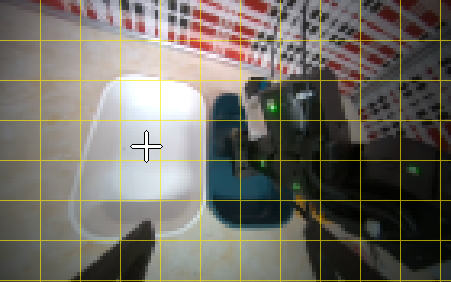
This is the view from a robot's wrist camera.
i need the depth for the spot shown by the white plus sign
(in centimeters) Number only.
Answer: 29.8
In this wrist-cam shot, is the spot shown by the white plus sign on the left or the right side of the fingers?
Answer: left
